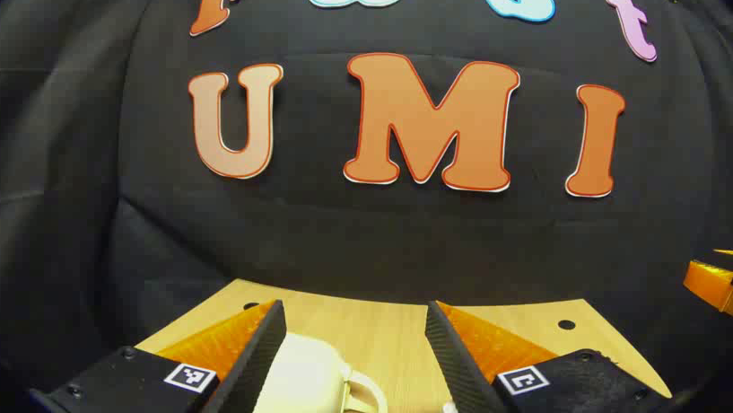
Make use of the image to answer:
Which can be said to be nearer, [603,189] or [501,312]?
[603,189]

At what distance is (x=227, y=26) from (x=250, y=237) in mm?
672

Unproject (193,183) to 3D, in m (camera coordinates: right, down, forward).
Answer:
(-0.500, -0.068, 0.721)

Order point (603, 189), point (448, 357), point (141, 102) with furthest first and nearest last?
point (141, 102)
point (603, 189)
point (448, 357)

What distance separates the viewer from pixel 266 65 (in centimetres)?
57.7

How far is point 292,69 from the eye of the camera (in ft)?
1.90

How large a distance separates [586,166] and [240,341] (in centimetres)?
71.1

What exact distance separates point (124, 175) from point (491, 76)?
115.6 cm

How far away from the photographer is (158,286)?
76.9cm

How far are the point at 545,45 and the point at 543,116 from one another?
19.3 centimetres

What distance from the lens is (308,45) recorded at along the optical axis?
1.810 feet

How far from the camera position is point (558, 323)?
571 mm

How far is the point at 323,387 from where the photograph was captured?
0.36 m

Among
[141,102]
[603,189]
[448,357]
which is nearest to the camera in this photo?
[448,357]

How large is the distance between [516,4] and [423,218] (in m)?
0.64

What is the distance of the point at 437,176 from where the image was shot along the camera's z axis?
0.62 meters

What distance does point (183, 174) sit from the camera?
714 mm

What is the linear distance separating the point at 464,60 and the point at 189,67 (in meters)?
0.72

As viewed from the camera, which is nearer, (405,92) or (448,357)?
(448,357)

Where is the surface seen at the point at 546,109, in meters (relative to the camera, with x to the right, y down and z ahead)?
(0.401, -0.235, 0.508)

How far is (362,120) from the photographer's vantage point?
60.2 centimetres

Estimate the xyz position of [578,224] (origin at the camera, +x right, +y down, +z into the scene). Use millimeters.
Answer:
(522, 61, 568)

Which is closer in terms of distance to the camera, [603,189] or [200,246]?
[603,189]
